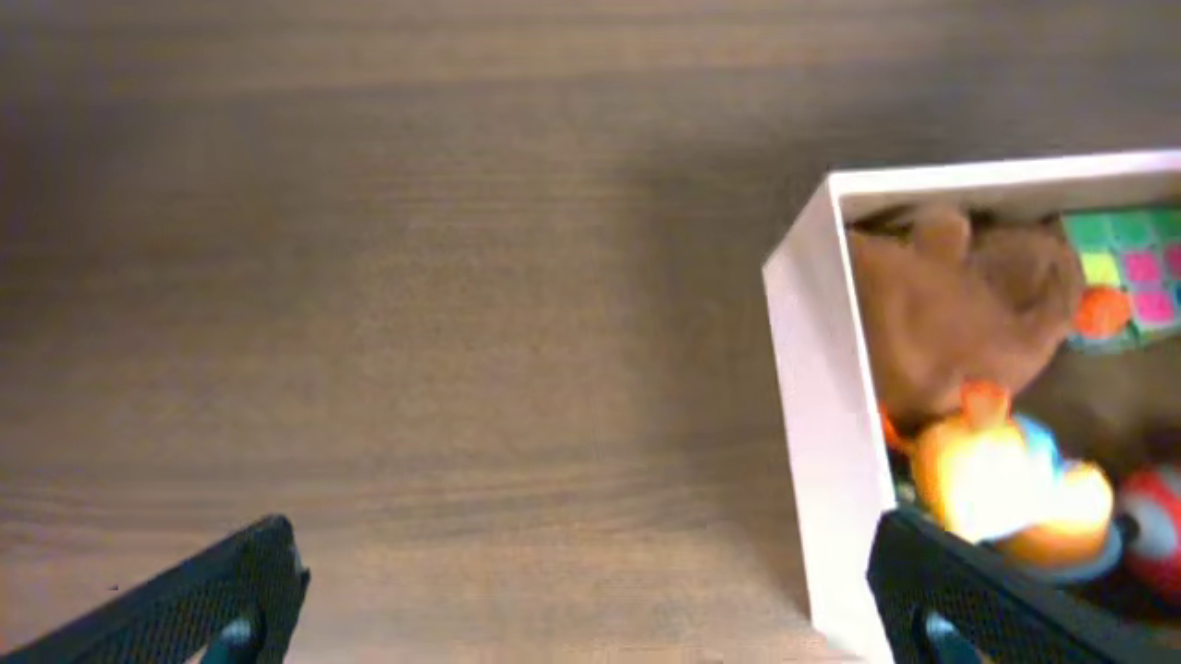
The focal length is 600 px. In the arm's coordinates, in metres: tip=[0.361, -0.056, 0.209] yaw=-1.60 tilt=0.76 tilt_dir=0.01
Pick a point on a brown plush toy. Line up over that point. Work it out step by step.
Brown plush toy: at (969, 286)
Spot straight below the gripper: (605, 529)
Offset right in the picture ~ 0.151 m
Offset up in the picture ~ 0.098 m
Picture right, in the arm's axes = (cos(yaw), sin(yaw)) = (cos(-1.60), sin(-1.60)) = (-0.029, -1.000)
Picture up, in the arm's axes = (-sin(yaw), cos(yaw)) = (1.000, -0.029)
Move = offset right * picture right + offset up * picture up = 0.151 * (-0.029, -1.000) + 0.098 * (1.000, -0.029) = (0.094, -0.154) m
New position = tip + move = (0.361, -0.056) + (0.094, -0.154) = (0.455, -0.210) m
Distance to move = sqrt(0.094**2 + (-0.154)**2) = 0.180 m
Lined up to begin with (within 0.02 m)? 0.180 >= 0.02, so no
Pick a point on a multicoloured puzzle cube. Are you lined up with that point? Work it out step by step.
Multicoloured puzzle cube: at (1126, 240)
Spot straight below the gripper: (605, 529)
Offset right in the picture ~ 0.240 m
Offset up in the picture ~ 0.129 m
Picture right, in the arm's axes = (cos(yaw), sin(yaw)) = (cos(-1.60), sin(-1.60)) = (-0.029, -1.000)
Picture up, in the arm's axes = (-sin(yaw), cos(yaw)) = (1.000, -0.029)
Move = offset right * picture right + offset up * picture up = 0.240 * (-0.029, -1.000) + 0.129 * (1.000, -0.029) = (0.122, -0.244) m
New position = tip + move = (0.361, -0.056) + (0.122, -0.244) = (0.483, -0.300) m
Distance to move = sqrt(0.122**2 + (-0.244)**2) = 0.273 m
Lined up (within 0.02 m)? 0.273 >= 0.02, so no
